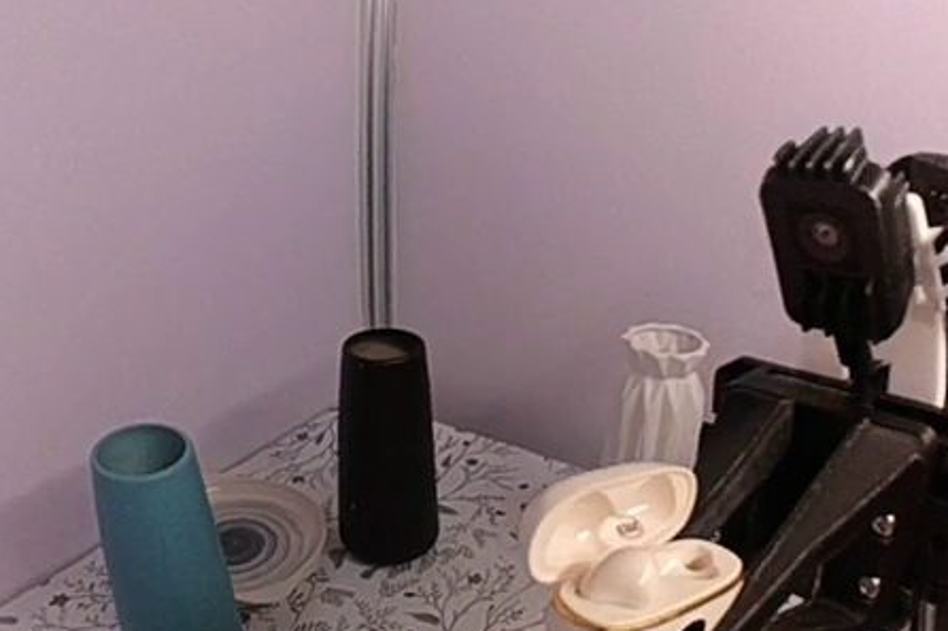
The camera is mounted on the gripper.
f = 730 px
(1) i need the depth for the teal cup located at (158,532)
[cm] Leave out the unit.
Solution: 42.1
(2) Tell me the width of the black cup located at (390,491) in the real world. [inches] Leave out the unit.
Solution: 3.3
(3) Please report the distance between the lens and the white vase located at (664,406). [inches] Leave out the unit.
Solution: 21.9
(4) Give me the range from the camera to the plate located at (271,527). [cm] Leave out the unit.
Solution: 68.2
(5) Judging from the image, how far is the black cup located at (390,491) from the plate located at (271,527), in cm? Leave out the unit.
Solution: 14.9
